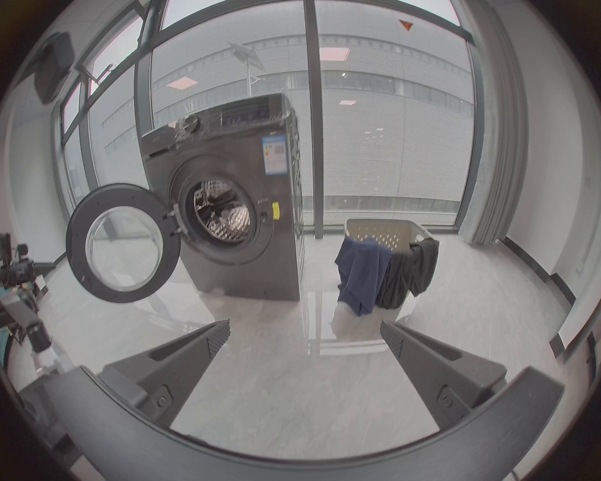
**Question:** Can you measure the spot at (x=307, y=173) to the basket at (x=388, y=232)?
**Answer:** 69.4 centimeters

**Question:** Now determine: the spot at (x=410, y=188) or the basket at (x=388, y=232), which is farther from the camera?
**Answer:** the spot at (x=410, y=188)

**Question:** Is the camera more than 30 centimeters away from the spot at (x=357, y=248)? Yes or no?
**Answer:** yes

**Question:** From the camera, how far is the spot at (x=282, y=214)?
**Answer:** 53.0 centimeters

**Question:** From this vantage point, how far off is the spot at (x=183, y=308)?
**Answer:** 72.8 centimeters

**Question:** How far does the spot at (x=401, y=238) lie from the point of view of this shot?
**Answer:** 77.4 centimeters

